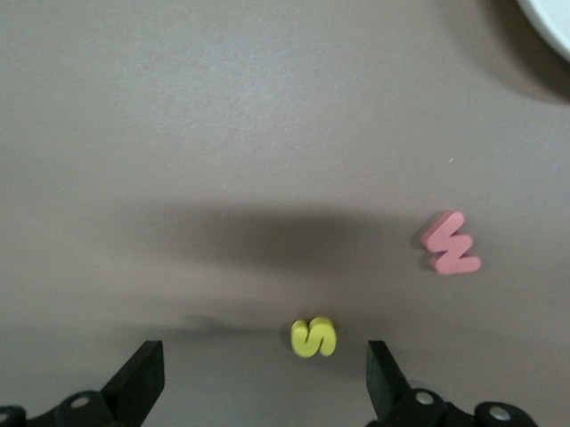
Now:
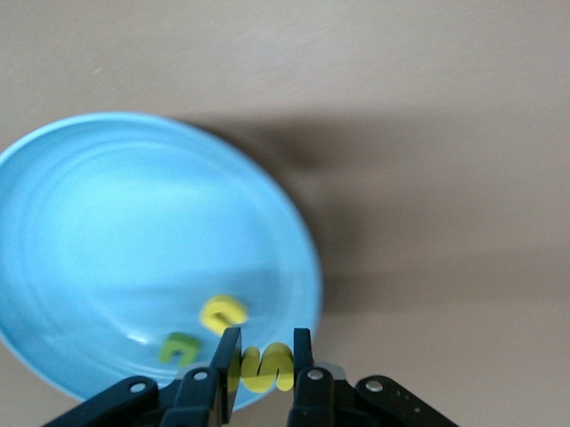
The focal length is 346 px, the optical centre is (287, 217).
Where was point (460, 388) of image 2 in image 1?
out of view
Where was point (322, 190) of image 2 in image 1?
out of view
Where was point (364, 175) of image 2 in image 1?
out of view
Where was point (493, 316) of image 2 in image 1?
out of view
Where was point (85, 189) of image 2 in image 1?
out of view
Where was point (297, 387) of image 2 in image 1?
on the gripper
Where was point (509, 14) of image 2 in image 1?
out of view
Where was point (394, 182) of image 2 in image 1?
out of view
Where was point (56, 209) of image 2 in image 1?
out of view
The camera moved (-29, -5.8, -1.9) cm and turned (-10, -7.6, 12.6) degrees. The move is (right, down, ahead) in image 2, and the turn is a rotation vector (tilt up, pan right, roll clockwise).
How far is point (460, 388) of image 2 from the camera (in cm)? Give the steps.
Same point in image 1: out of view, so can't triangulate
Depth by eye ≈ 24.1 cm
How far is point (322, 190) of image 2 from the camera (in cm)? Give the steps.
Same point in image 1: out of view, so can't triangulate
Depth by eye ≈ 19.5 cm
